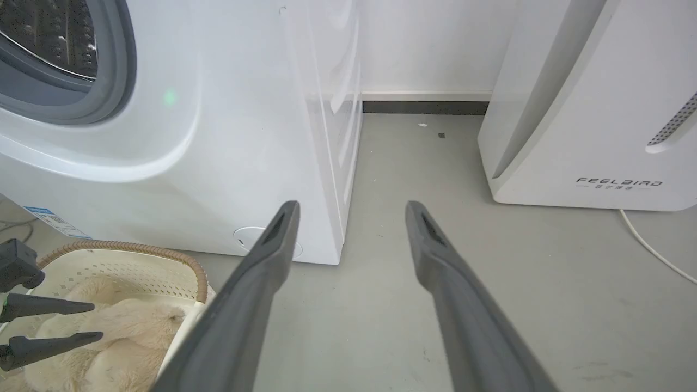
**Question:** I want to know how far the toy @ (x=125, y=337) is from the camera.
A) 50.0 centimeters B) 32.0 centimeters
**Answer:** B

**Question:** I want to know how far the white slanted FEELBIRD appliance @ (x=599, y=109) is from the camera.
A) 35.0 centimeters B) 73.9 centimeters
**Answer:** A

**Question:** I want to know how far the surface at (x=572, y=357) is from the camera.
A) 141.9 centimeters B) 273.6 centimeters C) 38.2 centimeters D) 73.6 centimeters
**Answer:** C

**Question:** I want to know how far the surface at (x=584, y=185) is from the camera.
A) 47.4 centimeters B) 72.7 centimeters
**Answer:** A

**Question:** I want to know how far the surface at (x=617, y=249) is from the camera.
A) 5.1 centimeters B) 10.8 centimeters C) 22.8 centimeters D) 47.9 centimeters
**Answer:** D

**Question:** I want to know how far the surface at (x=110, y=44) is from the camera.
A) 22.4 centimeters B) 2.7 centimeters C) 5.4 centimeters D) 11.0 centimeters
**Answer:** A

